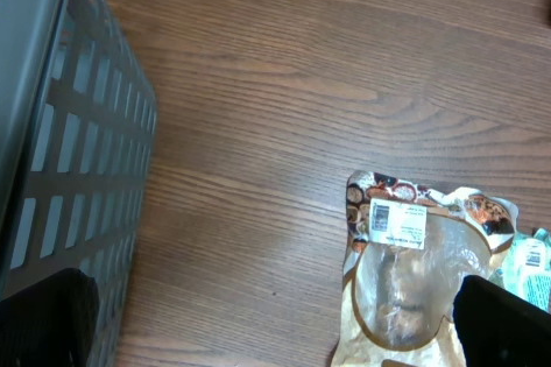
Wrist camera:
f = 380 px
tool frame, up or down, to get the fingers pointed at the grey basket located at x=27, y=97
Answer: Up.
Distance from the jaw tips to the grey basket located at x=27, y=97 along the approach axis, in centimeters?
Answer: 3.4 centimeters.
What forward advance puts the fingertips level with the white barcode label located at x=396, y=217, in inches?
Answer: 8.3 inches.
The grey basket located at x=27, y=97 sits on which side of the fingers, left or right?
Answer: Left.
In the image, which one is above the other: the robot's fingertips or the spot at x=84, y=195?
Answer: The spot at x=84, y=195.
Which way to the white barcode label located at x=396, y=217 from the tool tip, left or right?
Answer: Right.
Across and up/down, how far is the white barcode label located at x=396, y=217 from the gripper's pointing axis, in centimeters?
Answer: Right 11.1 centimeters, down 12.5 centimeters.
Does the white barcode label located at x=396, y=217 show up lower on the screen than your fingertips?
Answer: No.
